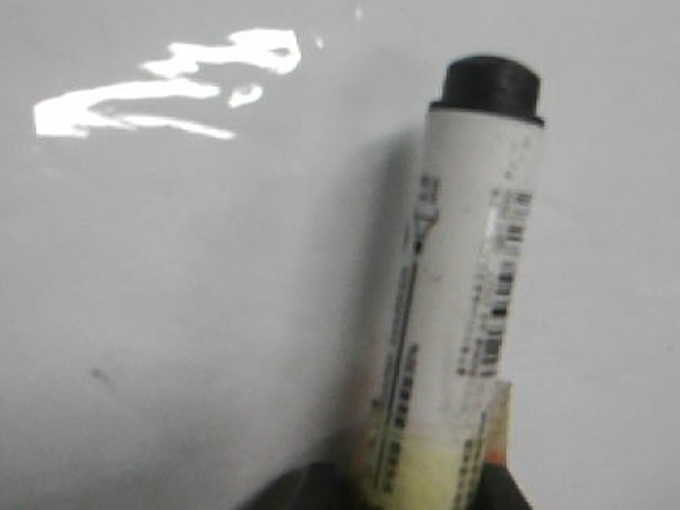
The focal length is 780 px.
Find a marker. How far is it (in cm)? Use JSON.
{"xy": [414, 476], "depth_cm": 10.2}
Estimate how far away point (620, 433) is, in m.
0.168
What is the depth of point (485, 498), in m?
0.103
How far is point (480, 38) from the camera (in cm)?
12.1
